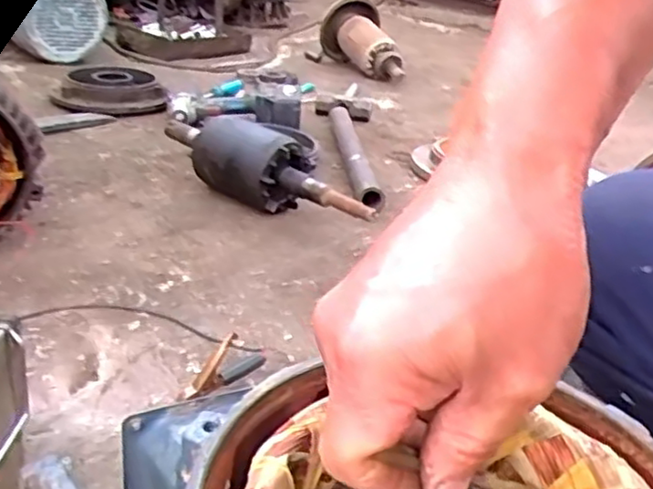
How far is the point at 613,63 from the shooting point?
23.2 cm

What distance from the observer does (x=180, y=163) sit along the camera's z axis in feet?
3.55

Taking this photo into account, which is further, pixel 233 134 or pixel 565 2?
pixel 233 134

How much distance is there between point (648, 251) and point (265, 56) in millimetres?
1736

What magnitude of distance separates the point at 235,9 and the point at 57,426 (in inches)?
75.98

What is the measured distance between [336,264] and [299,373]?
0.59 m

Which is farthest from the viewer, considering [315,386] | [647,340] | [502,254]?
[647,340]

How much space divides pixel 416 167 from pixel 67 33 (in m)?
0.88

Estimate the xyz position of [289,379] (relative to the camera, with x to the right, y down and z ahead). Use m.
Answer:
(-0.015, 0.055, 0.285)

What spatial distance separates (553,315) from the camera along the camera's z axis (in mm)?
210

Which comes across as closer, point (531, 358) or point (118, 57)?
point (531, 358)

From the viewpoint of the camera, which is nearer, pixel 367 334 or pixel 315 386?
pixel 367 334

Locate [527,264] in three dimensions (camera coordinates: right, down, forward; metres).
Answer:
(0.060, 0.006, 0.207)

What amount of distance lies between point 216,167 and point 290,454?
750 millimetres

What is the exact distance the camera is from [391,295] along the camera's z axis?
8.33 inches

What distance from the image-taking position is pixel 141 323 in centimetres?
68.8

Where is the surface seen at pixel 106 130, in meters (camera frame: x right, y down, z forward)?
(-0.385, -0.198, 1.209)

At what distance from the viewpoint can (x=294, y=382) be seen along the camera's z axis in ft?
0.95

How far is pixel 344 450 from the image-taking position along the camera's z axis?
0.21 m

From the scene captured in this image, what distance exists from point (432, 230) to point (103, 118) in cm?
112.2

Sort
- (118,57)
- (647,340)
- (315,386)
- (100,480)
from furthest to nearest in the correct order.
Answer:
(118,57)
(100,480)
(647,340)
(315,386)

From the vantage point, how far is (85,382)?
600 mm

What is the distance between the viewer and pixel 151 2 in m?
2.27
